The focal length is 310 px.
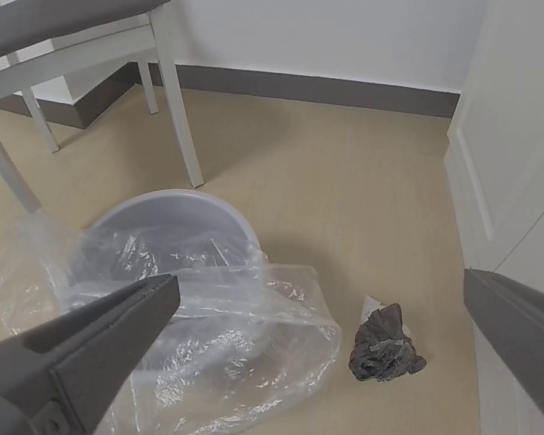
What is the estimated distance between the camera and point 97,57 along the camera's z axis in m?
0.41

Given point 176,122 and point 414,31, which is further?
point 414,31

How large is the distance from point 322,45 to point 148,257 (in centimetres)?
71.1

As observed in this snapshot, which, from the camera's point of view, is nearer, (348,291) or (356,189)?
(348,291)

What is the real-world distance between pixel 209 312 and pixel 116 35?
421mm

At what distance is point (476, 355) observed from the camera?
45.2cm

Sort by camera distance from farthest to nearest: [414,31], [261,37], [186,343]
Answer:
[261,37] → [414,31] → [186,343]

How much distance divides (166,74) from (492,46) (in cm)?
59.9

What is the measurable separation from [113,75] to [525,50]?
1.14 m

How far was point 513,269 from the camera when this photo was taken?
1.143 ft

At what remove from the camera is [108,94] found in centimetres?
92.9

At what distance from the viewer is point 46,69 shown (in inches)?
14.79

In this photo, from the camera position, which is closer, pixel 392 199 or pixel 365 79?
pixel 392 199

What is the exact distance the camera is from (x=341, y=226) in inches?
25.11

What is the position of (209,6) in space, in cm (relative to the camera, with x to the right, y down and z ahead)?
(-20.2, -58.9, 73.9)

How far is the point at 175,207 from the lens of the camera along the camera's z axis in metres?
0.41

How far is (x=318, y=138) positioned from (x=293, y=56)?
0.864ft

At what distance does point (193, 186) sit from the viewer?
0.73 metres

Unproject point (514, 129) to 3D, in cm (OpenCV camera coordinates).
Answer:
(35.4, -10.9, 35.2)

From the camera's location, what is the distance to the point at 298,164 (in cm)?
75.4

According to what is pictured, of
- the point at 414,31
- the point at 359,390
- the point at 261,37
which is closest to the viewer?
the point at 359,390

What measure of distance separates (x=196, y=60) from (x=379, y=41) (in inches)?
23.01

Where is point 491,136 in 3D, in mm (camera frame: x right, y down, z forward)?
(371, -119, 426)
